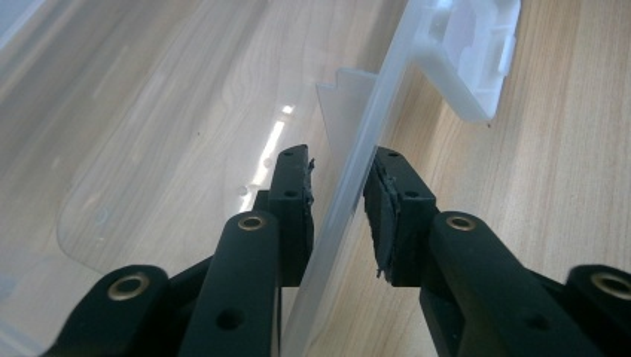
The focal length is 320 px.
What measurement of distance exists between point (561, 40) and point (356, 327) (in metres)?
0.21

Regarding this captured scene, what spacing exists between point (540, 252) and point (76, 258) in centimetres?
25.2

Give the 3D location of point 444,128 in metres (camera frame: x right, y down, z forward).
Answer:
(0.075, -0.029, 0.188)

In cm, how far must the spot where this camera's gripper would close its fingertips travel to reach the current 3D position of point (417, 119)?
10.2

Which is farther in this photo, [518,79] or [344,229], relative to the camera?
[518,79]

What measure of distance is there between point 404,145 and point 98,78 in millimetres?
224

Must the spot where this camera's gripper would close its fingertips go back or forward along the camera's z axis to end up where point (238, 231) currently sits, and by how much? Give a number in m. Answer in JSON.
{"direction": "back", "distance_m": 0.038}

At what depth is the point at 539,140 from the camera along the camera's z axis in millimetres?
177

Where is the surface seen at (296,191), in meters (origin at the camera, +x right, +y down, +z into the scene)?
(-0.005, 0.003, 0.086)

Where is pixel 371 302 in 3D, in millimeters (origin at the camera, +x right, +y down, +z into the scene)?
(27, 60, 157)

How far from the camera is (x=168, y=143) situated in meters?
0.21

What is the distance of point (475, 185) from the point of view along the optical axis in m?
0.17

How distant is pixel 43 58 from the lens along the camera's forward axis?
0.25m

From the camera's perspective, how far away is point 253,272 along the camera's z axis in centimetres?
6.2

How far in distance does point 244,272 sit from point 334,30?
20.7 centimetres

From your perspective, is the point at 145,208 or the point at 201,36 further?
the point at 201,36

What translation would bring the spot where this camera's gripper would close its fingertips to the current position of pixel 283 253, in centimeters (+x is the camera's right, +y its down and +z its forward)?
(-1.8, 1.8, -2.7)

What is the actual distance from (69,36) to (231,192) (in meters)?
0.20

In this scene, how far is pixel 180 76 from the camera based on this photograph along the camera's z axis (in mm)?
228

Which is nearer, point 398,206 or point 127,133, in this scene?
point 398,206

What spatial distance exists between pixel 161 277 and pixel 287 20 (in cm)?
22.1

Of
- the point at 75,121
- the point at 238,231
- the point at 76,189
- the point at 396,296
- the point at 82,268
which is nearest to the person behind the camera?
the point at 238,231

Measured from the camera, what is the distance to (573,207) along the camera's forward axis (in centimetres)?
16.2

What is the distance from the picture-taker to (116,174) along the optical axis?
0.20 m

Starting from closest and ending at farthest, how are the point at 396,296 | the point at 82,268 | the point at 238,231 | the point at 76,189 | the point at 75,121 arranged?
the point at 238,231 < the point at 396,296 < the point at 82,268 < the point at 76,189 < the point at 75,121

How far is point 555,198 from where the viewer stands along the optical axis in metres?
0.17

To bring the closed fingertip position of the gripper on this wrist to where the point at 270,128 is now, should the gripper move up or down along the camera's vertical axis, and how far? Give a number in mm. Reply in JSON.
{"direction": "up", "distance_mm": 33}
